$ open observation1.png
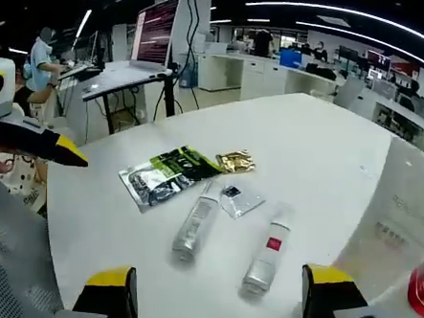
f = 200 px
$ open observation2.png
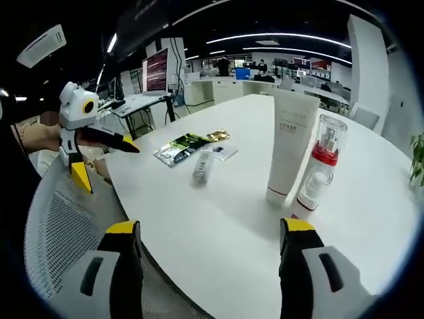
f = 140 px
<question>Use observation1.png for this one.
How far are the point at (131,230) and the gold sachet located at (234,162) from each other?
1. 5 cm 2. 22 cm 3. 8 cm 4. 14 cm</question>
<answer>2</answer>
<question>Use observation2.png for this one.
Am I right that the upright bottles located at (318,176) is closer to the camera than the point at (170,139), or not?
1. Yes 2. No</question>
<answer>1</answer>
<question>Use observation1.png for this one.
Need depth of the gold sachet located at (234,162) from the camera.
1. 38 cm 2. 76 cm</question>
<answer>1</answer>
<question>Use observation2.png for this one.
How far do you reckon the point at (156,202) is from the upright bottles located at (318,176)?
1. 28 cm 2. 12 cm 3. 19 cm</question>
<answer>1</answer>
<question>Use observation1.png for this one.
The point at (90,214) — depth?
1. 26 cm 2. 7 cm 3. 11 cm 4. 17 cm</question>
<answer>1</answer>
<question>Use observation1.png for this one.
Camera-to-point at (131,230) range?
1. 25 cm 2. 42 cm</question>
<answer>1</answer>
